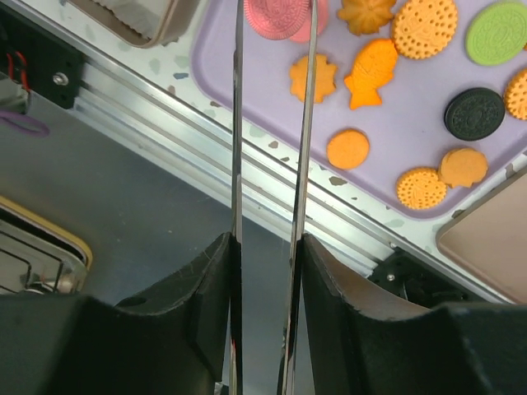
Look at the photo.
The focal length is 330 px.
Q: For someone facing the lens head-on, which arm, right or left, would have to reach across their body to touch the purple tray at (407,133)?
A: right
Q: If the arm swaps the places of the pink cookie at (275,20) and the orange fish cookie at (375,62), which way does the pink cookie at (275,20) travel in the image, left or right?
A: right
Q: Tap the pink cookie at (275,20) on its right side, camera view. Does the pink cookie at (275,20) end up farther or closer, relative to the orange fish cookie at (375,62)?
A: farther
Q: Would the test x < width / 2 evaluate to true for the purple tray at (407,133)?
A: no
